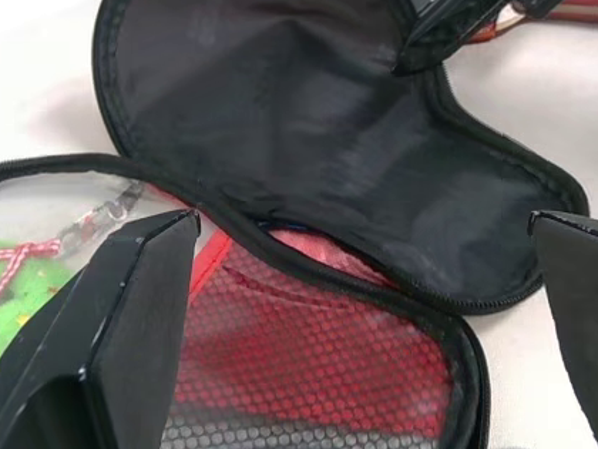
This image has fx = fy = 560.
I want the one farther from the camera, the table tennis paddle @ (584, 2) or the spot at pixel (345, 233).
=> The table tennis paddle @ (584, 2) is further away.
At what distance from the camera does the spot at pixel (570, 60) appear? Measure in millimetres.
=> Approximately 367 mm.
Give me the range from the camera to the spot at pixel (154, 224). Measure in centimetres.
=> About 9.0 cm.
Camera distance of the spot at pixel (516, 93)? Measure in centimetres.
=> I'd say 34.1 cm.
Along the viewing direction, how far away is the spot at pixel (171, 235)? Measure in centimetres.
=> I'd estimate 9.0 cm.
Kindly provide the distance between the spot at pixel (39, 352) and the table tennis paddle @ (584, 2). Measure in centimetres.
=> It comes to 43.3 cm.
